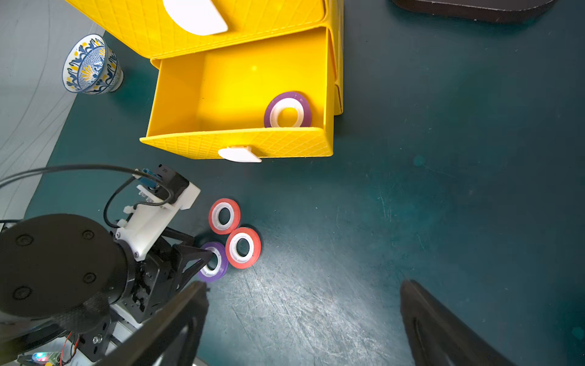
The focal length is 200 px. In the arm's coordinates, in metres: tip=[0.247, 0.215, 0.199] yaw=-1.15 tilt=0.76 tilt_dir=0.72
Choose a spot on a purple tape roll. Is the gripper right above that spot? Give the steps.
Purple tape roll: pixel (289, 99)
Spot straight below the gripper: (335, 257)
Gap right in the picture ≈ -0.036 m
Gap up in the picture ≈ 0.163 m
Picture right, in the arm's axes = (cos(yaw), sin(yaw)) = (cos(-1.15), sin(-1.15)) = (0.408, -0.913)
Picture up, in the arm's axes = (-sin(yaw), cos(yaw)) = (0.913, 0.408)
Move = gap right × picture right + gap up × picture up = -0.036 × (0.408, -0.913) + 0.163 × (0.913, 0.408) = (0.134, 0.099) m
Goal = tip + move = (0.247, 0.215) + (0.134, 0.099) = (0.381, 0.314) m
Distance to move = √(0.134² + 0.099²) = 0.167 m
Lined up (within 0.02 m)? 0.167 ≥ 0.02, so no
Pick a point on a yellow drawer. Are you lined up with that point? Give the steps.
Yellow drawer: pixel (218, 87)
Spot straight below the gripper: (335, 257)
Gap right in the picture ≈ -0.136 m
Gap up in the picture ≈ 0.200 m
Picture right, in the arm's axes = (cos(yaw), sin(yaw)) = (cos(-1.15), sin(-1.15)) = (0.408, -0.913)
Picture up, in the arm's axes = (-sin(yaw), cos(yaw)) = (0.913, 0.408)
Move = gap right × picture right + gap up × picture up = -0.136 × (0.408, -0.913) + 0.200 × (0.913, 0.408) = (0.127, 0.206) m
Goal = tip + move = (0.247, 0.215) + (0.127, 0.206) = (0.374, 0.421) m
Distance to move = √(0.127² + 0.206²) = 0.242 m
Lined up (within 0.02 m)? 0.242 ≥ 0.02, so no
